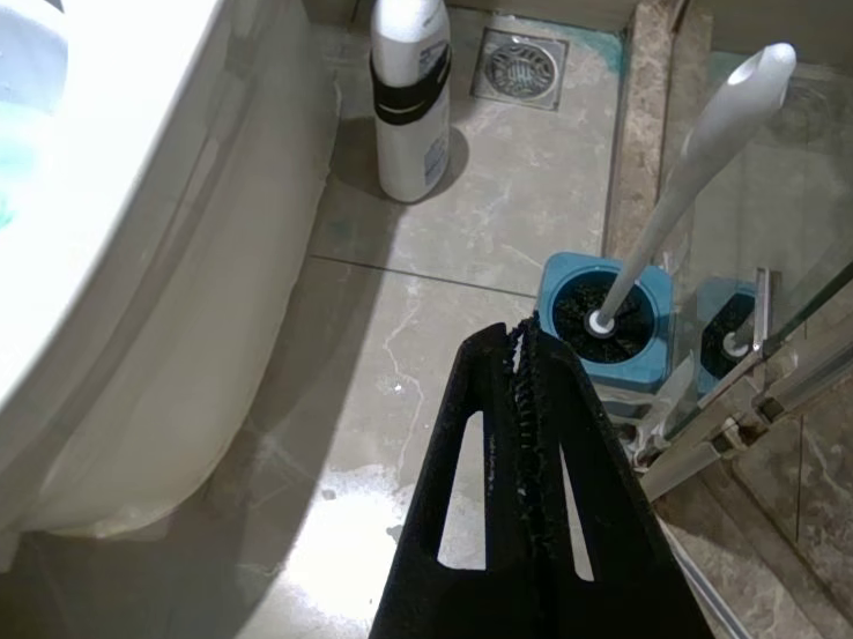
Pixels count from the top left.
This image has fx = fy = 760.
Question: Before I do anything, I need to know how wide the floor drain seen at 523,60 is.
Answer: 90 mm.

